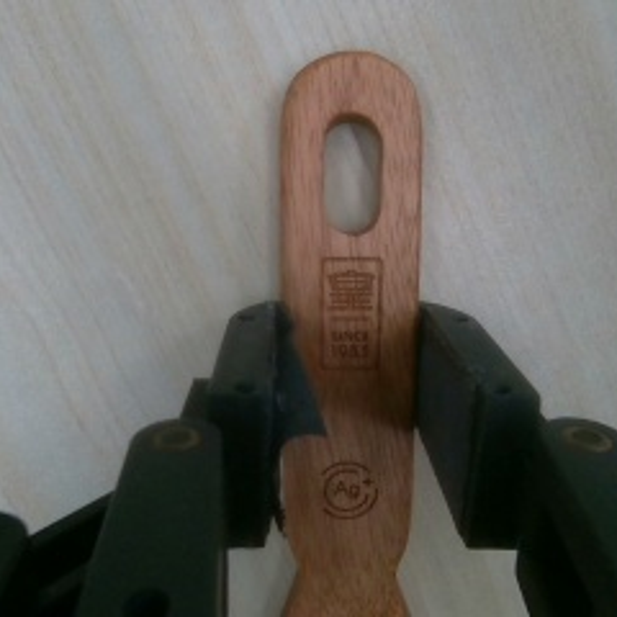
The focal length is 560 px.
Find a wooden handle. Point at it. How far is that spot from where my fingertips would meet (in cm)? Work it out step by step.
Where the fingertips would meet: at (338, 340), depth ≈ 11.2 cm
Wooden handle: at (350, 296), depth ≈ 8.8 cm
Ahead = object depth - fingertip depth = 8.8 - 11.2 = -2.4 cm
Right of the fingertips ≈ 0.0 cm
Down from the fingertips ≈ -0.8 cm
Total distance = √(ahead² + right² + down²) = √((-2.4)² + 0.0² + (-0.8)²) = 2.5 cm
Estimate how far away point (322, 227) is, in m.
0.086
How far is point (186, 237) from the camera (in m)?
0.108
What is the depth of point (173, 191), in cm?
10.6
